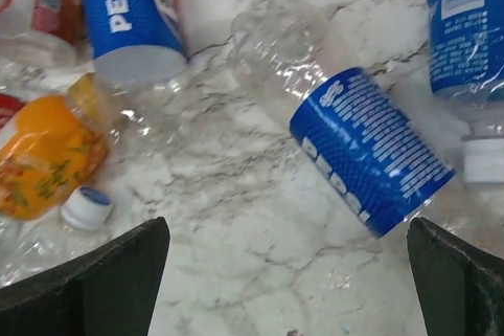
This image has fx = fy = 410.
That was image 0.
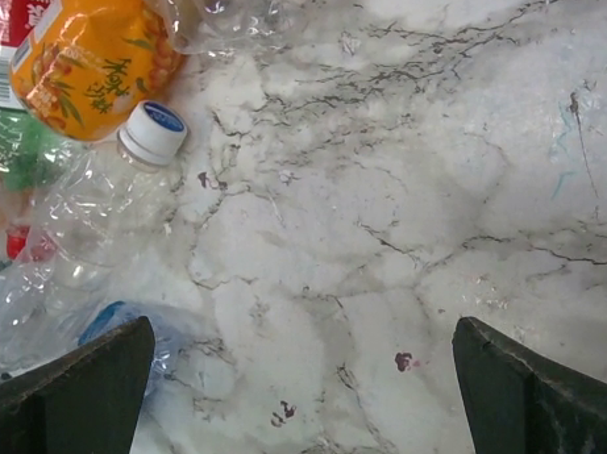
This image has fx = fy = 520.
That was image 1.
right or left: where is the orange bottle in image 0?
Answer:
left
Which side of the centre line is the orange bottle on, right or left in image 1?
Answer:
left
